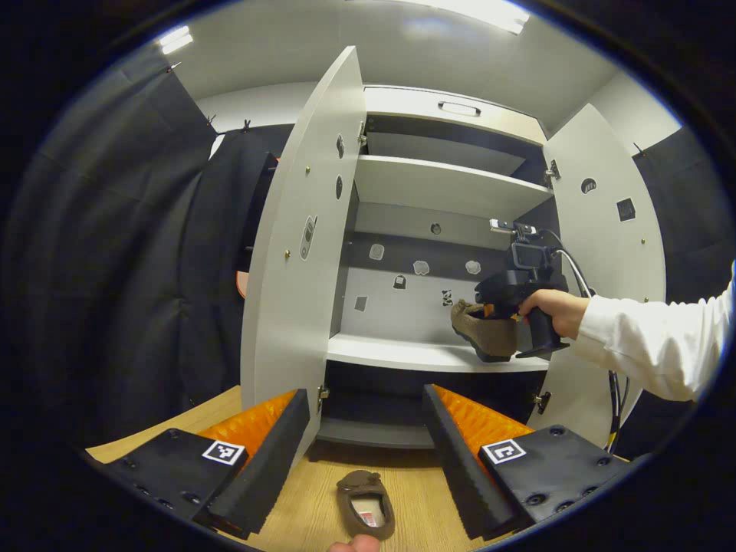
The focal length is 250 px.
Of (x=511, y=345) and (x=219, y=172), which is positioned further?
(x=219, y=172)

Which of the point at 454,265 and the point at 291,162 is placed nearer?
the point at 291,162

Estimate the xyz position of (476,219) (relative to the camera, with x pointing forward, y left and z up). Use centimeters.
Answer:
(84.9, -41.3, 24.4)

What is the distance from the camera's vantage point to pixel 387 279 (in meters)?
0.855

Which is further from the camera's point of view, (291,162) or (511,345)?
(511,345)

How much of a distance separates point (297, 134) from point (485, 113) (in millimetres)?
671

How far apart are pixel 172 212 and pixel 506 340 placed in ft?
4.569

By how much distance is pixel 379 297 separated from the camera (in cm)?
85.1

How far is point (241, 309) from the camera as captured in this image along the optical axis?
1.052 meters

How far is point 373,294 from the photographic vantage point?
85.2cm

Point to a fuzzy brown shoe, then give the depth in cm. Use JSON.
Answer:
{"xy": [485, 331], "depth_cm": 43.0}

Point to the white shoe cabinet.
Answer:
(443, 184)

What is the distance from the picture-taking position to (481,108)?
0.540 metres

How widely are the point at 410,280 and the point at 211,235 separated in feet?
3.311

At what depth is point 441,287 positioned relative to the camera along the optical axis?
0.844 m

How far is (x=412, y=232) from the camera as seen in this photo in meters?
0.862

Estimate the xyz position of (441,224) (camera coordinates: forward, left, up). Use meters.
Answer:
(0.857, -0.272, 0.217)

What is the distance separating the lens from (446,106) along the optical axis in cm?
55.0

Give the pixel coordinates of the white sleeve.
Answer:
[650, 341]

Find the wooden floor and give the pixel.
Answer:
[305,514]

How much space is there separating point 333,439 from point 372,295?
0.545 meters
